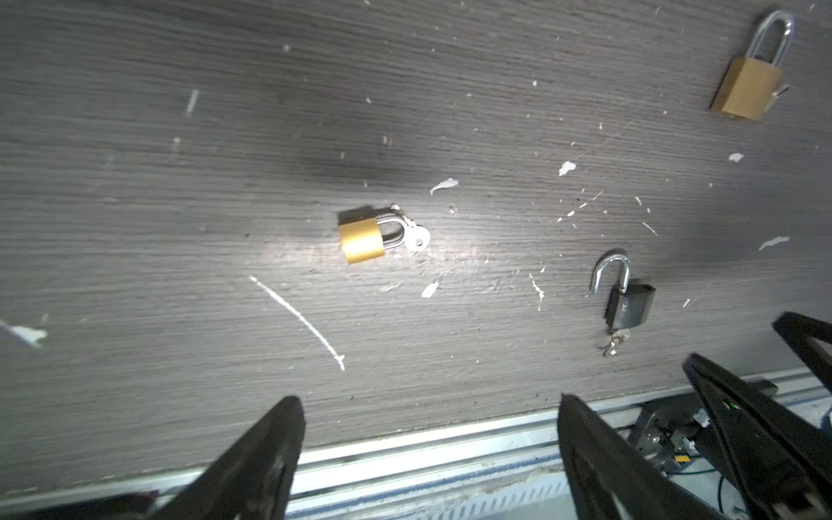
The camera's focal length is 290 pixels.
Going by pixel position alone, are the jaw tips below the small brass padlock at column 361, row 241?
yes
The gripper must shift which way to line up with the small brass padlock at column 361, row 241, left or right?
left
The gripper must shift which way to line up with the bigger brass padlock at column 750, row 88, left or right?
right
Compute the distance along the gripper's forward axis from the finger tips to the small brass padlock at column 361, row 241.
2.8 inches
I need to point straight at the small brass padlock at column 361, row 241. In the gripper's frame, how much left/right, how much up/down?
1.2 inches left and 1.0 inches up
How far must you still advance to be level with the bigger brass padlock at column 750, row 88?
5.1 inches
